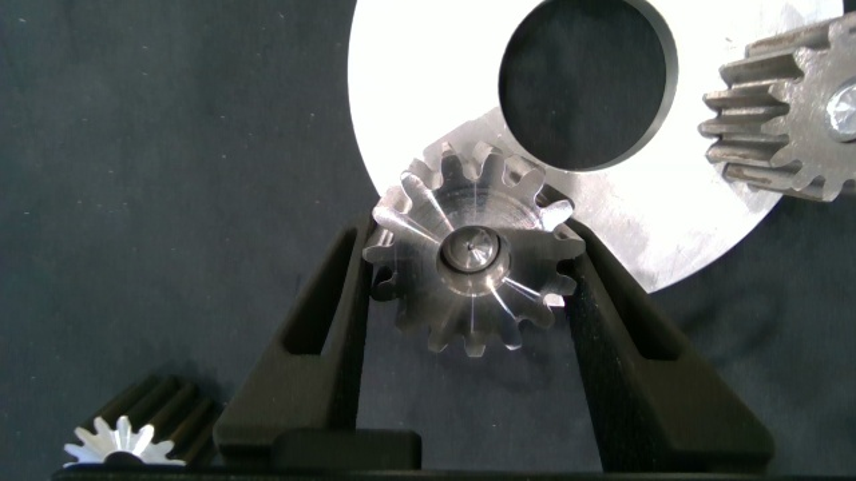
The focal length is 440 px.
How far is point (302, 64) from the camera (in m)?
0.135
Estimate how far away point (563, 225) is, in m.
0.111
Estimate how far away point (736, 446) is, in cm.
6.3
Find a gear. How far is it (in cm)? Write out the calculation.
Position in the image: (468, 249)
Edge pixels: (388, 191), (555, 307)
Apparent size = √((555 - 388)² + (307 - 191)²) = 203 px
Physical size ≈ 5.1 cm
Distance from the camera = focal length × physical size / apparent size = 440 × 5.1 / 203 = 11.1 cm
